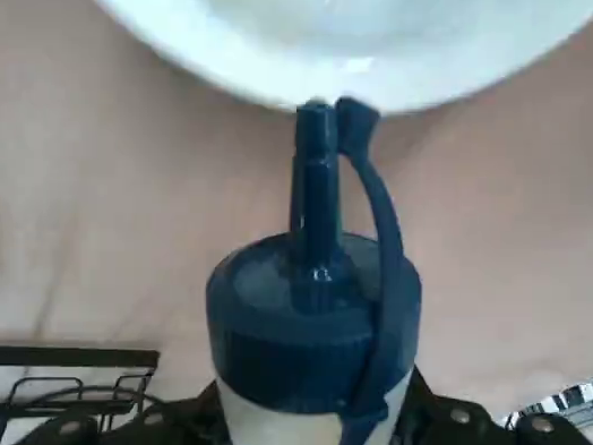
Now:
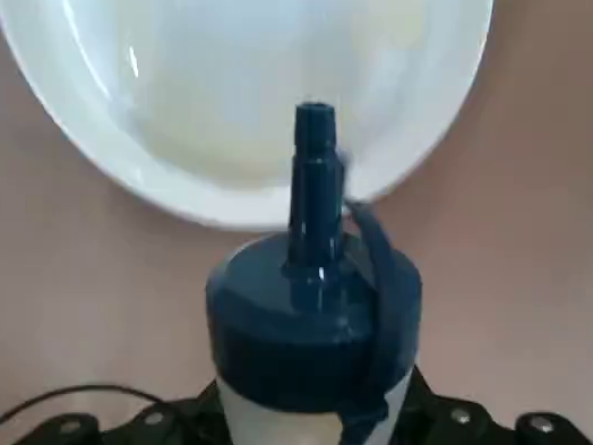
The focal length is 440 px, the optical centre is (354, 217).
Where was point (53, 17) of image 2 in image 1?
out of view
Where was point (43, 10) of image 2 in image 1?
out of view
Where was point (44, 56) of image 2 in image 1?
out of view
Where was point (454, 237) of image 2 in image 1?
[491, 163]
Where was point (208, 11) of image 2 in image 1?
out of view
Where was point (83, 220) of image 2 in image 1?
[24, 10]
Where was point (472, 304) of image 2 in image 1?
[475, 233]
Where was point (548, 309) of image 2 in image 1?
[543, 255]
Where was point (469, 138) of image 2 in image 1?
[567, 53]
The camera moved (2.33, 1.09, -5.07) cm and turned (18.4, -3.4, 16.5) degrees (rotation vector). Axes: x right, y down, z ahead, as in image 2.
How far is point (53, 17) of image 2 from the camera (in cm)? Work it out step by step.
In image 1: out of view, so can't triangulate
Estimated depth ≈ 15.2 cm
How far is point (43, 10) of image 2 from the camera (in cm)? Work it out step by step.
In image 1: out of view, so can't triangulate
Estimated depth ≈ 14.9 cm
